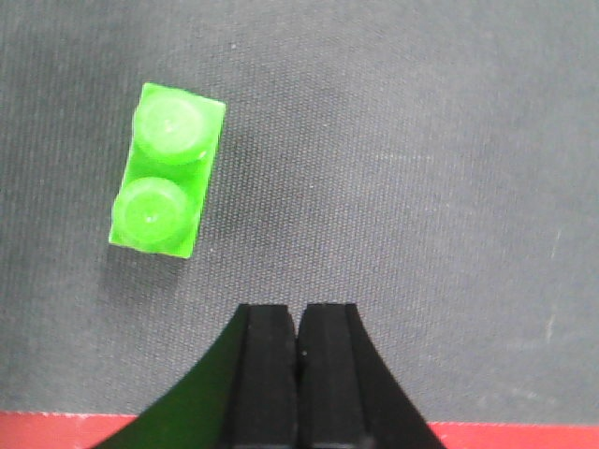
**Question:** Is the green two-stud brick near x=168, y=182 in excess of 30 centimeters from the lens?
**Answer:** No.

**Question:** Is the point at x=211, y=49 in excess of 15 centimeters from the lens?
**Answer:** Yes.

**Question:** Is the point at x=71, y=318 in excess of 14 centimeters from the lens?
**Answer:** Yes.

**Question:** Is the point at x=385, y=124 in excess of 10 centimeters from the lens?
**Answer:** Yes.

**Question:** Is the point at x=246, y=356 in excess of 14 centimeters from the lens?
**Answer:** No.

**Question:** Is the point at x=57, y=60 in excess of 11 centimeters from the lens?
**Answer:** Yes.

